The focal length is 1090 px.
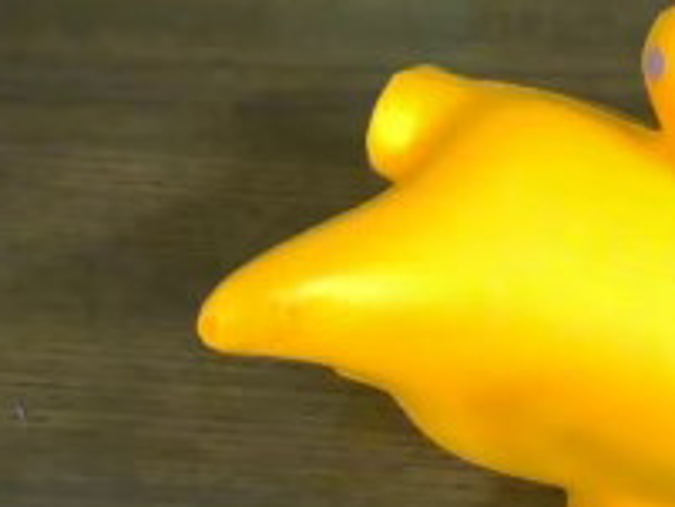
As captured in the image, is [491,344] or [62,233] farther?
[62,233]

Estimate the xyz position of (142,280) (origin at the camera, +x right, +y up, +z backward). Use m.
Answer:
(-0.039, -0.005, -0.239)

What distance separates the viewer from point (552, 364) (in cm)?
15.7

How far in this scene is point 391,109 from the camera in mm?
186

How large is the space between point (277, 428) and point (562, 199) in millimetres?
86

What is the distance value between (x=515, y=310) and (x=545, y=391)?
1.4 centimetres

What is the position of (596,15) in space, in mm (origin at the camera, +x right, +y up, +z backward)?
(65, 60, -266)

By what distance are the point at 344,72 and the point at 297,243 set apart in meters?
0.11

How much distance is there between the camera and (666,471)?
6.27 inches

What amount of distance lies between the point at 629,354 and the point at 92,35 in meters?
0.17

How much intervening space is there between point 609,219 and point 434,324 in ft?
0.10

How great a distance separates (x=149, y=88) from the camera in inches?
10.56

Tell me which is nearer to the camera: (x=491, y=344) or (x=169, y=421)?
(x=491, y=344)

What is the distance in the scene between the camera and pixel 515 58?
0.856ft

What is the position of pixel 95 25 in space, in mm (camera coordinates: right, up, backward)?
(-57, 56, -281)

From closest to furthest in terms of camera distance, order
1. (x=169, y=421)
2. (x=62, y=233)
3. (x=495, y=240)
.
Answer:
1. (x=495, y=240)
2. (x=169, y=421)
3. (x=62, y=233)

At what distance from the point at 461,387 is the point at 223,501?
65 millimetres

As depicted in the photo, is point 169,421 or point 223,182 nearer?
point 169,421

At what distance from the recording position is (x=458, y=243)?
0.514 ft

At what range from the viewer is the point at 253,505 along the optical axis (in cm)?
20.9

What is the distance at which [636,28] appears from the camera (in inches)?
10.32

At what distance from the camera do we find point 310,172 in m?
0.25

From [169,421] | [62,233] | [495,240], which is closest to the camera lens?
[495,240]
